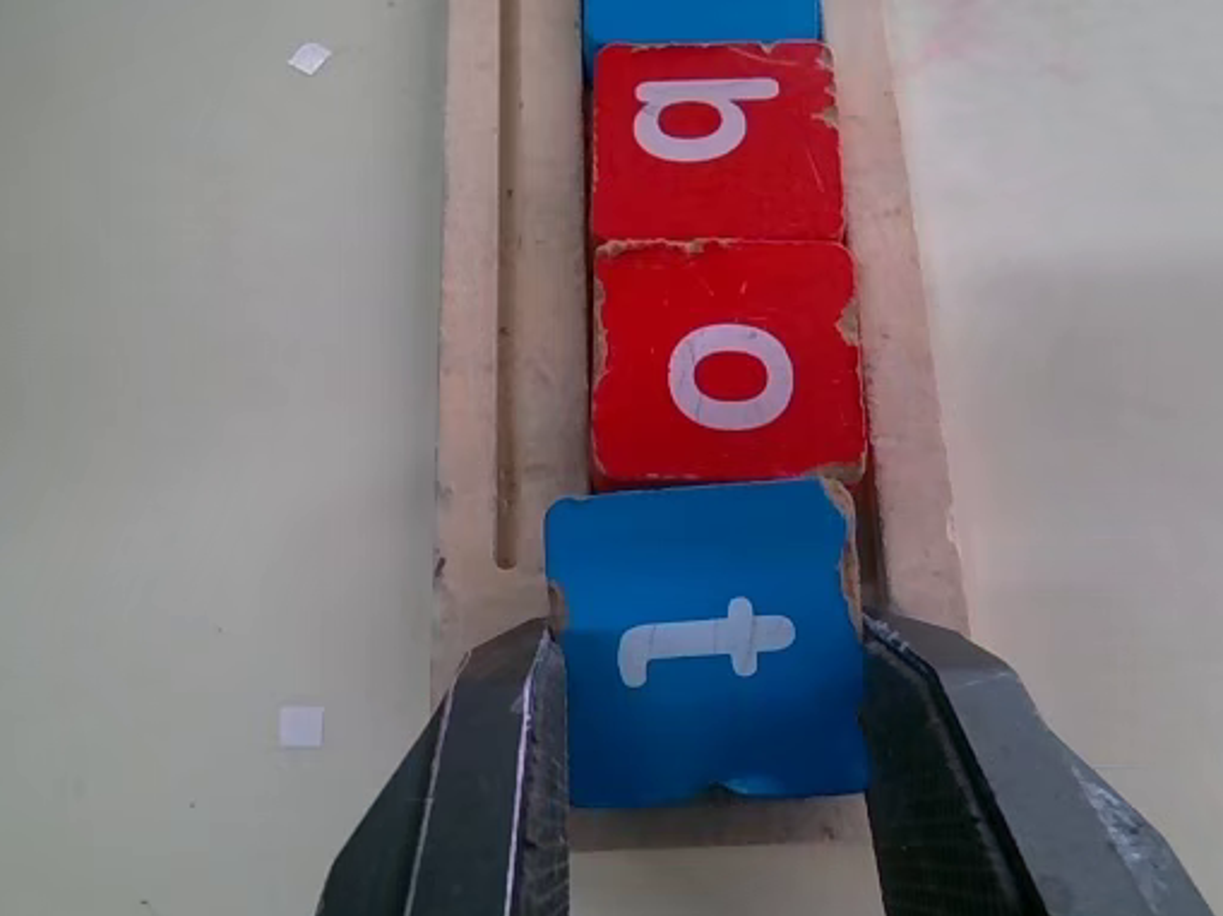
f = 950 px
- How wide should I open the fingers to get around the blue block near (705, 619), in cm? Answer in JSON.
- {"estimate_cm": 2.9}
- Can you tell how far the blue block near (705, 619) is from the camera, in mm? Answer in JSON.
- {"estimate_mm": 94}
